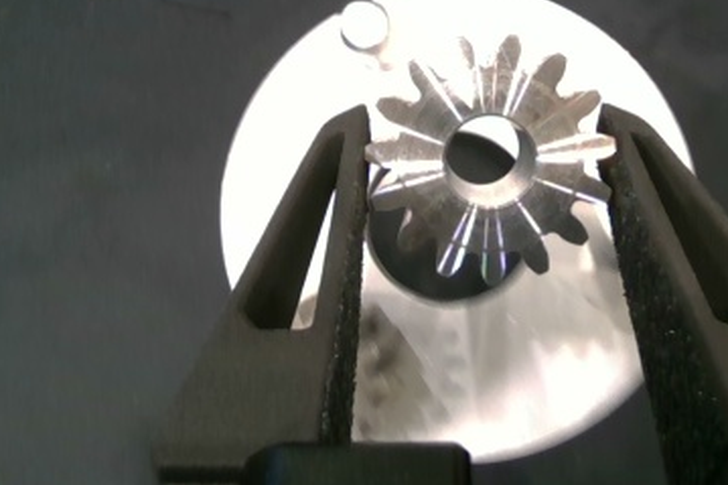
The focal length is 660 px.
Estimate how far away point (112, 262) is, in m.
0.213
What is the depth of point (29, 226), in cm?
21.7
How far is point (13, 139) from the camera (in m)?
0.220
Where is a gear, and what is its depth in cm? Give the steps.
Location: (485, 220)
Edge pixels: (385, 168), (613, 150)
Size in the image = sqrt((613 - 385)^2 + (168 - 150)^2) = 229 px
Physical size: about 3.8 cm
Distance = focal length * physical size / size in the image = 660 * 3.8 / 229 = 11.0 cm
